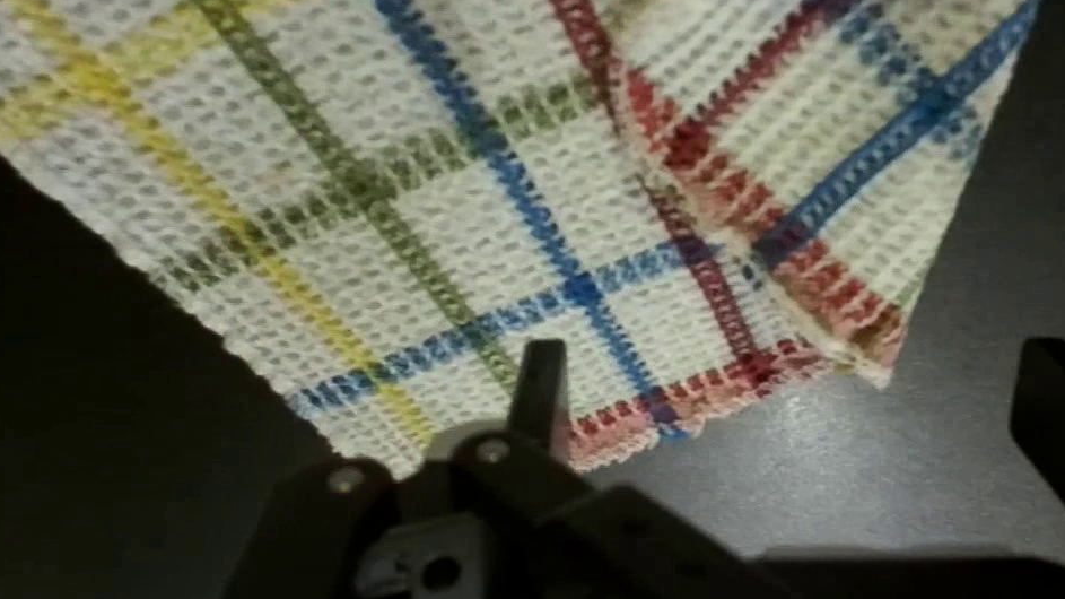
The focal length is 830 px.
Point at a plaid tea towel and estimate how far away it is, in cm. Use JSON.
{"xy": [422, 171], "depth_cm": 16.8}
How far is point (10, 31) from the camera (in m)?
0.146
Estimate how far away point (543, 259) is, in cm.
18.2
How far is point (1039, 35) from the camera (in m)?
0.164
